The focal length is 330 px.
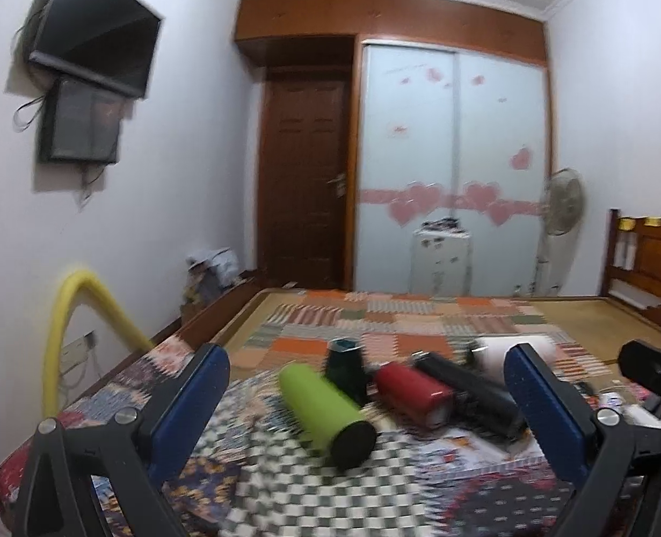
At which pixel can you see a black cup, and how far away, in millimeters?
[466,394], 366 millimeters

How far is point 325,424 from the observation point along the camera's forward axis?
1.031 ft

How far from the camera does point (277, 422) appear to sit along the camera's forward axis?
39.0 centimetres

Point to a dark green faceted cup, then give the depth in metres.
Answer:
[344,375], 0.423 metres

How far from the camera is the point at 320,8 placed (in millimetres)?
1932

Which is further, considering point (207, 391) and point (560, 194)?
point (560, 194)

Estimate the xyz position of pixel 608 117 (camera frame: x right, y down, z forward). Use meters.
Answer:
(1.605, -0.878, 1.263)

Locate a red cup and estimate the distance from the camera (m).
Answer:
(413, 392), 0.377 m

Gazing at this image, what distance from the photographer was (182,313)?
6.123ft

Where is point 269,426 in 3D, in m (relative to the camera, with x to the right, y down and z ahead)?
(-0.081, 0.199, 0.379)

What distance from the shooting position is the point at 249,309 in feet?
4.322

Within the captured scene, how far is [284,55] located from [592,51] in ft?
7.900

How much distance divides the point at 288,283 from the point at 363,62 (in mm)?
2022

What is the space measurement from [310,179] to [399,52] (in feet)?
4.363

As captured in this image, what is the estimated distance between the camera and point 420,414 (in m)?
0.357

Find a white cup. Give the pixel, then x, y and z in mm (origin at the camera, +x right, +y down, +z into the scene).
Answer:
[494, 361], at (227, 135, 410)

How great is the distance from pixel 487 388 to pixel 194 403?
0.373m

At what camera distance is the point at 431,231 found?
1.943 meters

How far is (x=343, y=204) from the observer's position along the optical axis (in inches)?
112.14

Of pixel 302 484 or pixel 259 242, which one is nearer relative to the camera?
pixel 302 484
